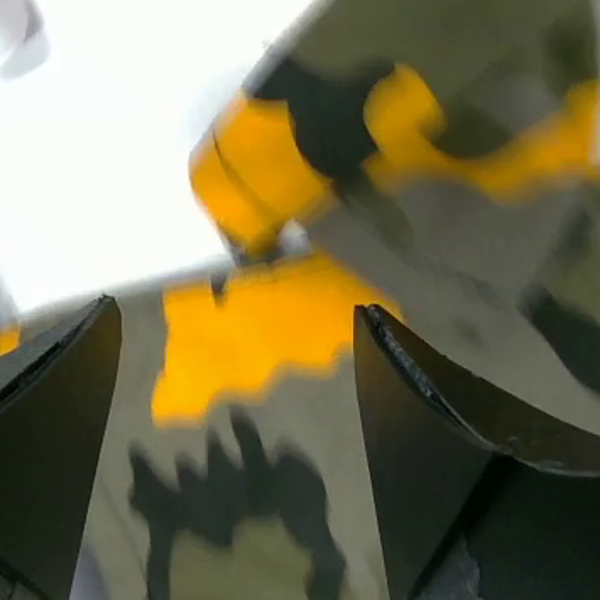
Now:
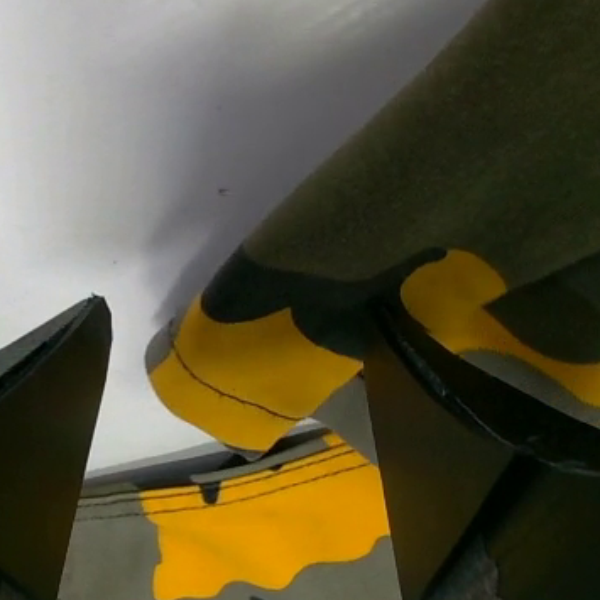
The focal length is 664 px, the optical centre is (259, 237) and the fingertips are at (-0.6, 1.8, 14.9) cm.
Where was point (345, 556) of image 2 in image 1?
[313, 359]
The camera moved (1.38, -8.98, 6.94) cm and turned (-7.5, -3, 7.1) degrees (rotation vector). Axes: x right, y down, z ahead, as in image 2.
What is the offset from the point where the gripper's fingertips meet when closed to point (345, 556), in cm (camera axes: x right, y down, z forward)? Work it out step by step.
Match in image 1: (313, 359)
Lens distortion: small
With the camera's turn undone = (313, 359) rotated by (7.5, 3, -7.1) degrees = (356, 262)
Shift in y = 262 - 556 = -294 px
Pixels from centre = 262 - 237 = 25 px
Depth = (focal length × move down - pixels from centre × move ahead) / shift = (664 × (-8.98) - 25 × 6.94) / (-294) = (-5962.72 - 173.5) / (-294) = -6136.22 / (-294) = 20.9 cm
Right of the camera = (x - centre x) × depth / focal length = (345 - 259) × 20.9 / 664 = 2.7 cm
Down from the camera = (y - centre y) × depth / focal length = (556 - 237) × 20.9 / 664 = 10.0 cm
From the fingertips = (right, down, depth) - fingertips = (2.7, 10.0, 20.9) - (-0.6, 1.8, 14.9) = (3.3, 8.2, 6.0) cm
Between the fingers? no
